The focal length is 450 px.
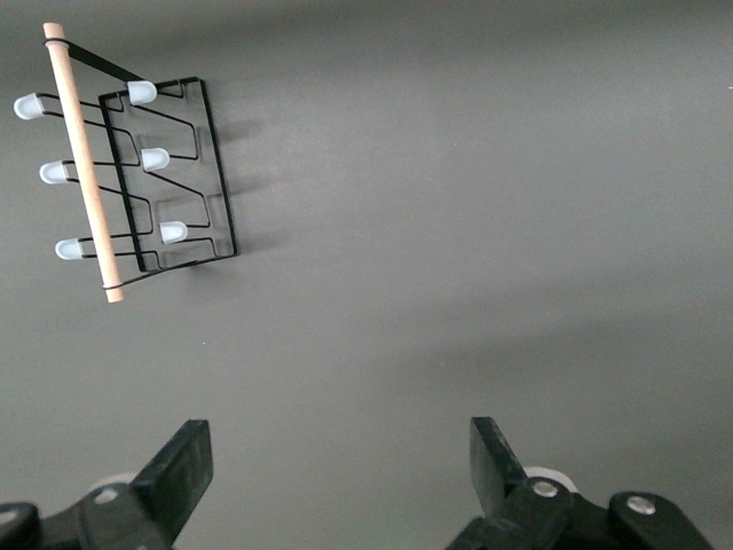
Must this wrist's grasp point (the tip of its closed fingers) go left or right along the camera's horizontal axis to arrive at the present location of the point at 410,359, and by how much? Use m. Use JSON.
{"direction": "right", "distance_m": 0.066}

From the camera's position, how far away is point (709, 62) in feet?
1.79

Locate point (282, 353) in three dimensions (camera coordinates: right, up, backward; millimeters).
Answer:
(-120, -101, -609)

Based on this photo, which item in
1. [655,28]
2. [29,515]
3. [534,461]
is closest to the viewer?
[29,515]

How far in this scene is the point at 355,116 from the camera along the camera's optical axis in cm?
56.1

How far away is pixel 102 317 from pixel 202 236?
0.600ft

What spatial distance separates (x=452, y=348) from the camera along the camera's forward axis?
60.4 cm

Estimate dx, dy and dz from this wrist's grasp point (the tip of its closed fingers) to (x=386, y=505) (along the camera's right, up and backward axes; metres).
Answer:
(0.034, -0.265, -0.476)

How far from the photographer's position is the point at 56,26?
1.275ft

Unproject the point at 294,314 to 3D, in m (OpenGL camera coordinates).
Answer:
(-0.101, -0.047, -0.600)

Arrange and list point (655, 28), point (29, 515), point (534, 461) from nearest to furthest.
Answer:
1. point (29, 515)
2. point (655, 28)
3. point (534, 461)

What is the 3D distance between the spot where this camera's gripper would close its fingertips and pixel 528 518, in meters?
0.08

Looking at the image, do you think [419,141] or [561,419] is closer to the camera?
[419,141]

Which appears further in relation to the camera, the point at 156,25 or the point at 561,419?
the point at 561,419

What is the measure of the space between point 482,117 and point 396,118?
0.356 ft

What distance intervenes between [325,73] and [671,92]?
17.09 inches

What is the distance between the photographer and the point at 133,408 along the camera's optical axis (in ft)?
2.05

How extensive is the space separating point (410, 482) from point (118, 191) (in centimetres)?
56.5

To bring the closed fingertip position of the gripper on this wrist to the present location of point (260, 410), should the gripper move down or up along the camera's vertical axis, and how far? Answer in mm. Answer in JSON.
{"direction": "down", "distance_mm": 121}

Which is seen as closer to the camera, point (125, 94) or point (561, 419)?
point (125, 94)

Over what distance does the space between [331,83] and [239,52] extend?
120mm

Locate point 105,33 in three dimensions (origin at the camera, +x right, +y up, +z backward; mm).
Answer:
(-331, 308, -551)

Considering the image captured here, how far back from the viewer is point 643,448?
0.62 m

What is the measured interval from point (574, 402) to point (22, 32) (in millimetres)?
866

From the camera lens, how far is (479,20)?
542 millimetres

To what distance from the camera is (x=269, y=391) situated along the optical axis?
24.29 inches

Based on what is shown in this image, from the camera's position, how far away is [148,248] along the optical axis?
0.59m
